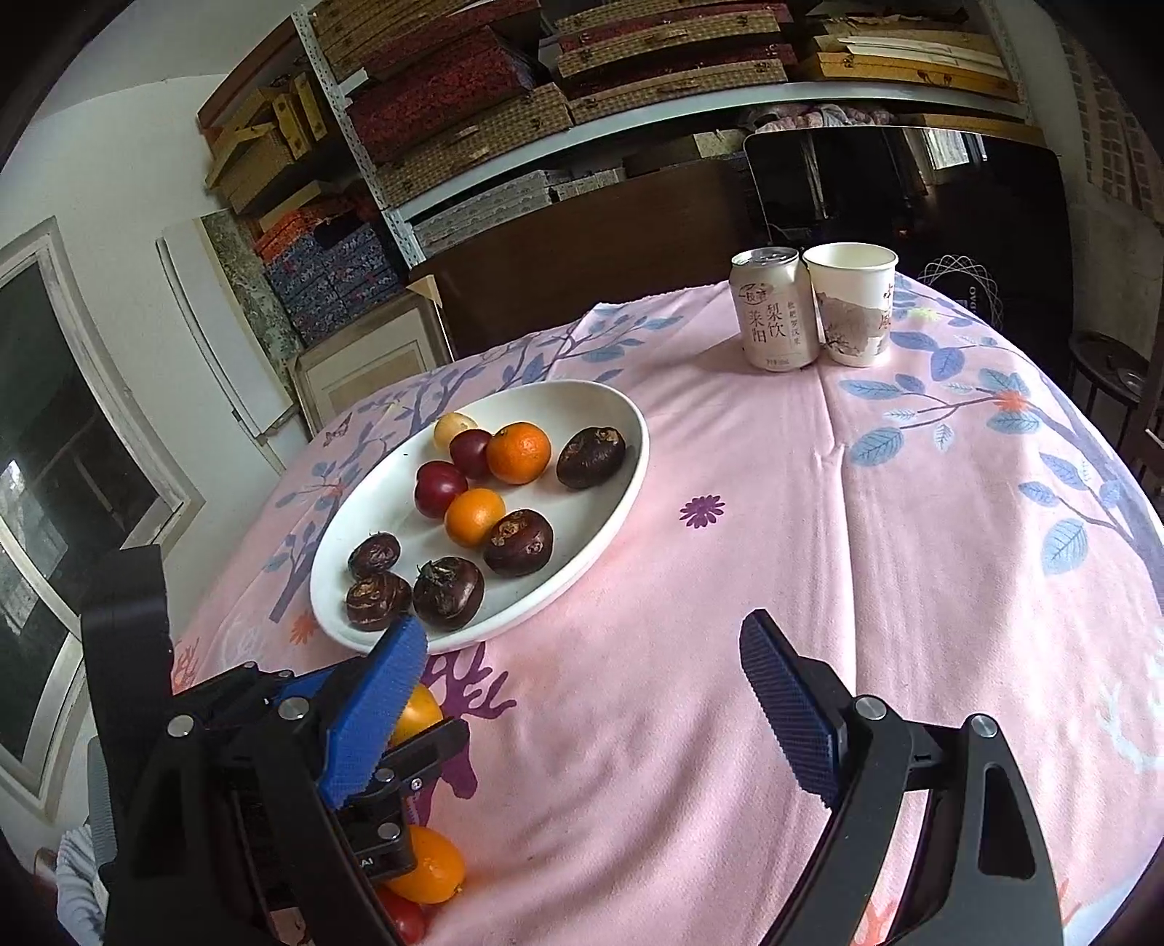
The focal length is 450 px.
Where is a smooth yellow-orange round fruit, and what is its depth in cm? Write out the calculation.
Pixel: (519, 451)
Edge pixels: (500, 479), (537, 427)
Span in the image = √((537 − 500)² + (479 − 427)²) = 64 px
Actual span ≈ 4.4 cm
Distance from the camera = focal length × actual span / span in the image = 450 × 4.4 / 64 = 30.9 cm
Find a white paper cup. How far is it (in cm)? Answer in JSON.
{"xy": [850, 273], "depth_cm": 23.4}
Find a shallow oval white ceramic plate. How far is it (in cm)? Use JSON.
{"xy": [588, 517], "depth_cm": 26.6}
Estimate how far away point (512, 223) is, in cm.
97.0
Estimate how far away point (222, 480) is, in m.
1.06
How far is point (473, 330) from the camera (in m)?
1.15
